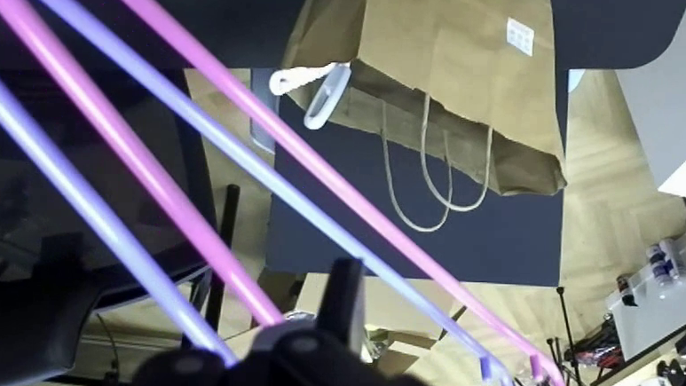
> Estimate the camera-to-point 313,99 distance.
It's roughly 62.8 centimeters from the lens.
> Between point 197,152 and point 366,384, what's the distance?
Estimated: 92.1 centimeters.
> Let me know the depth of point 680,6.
Close to 82.6 centimeters.
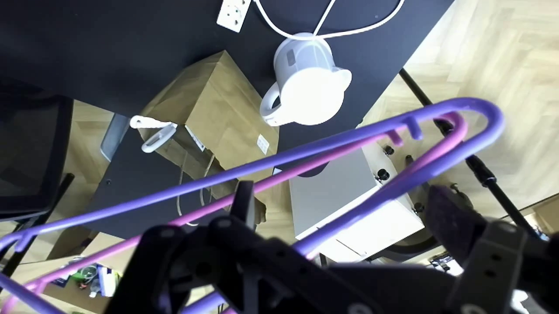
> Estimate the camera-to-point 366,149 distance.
It's roughly 155.3 centimeters from the lens.
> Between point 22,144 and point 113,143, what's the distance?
Estimated: 20.2 centimeters.
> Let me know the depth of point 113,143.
Close to 83.3 centimeters.
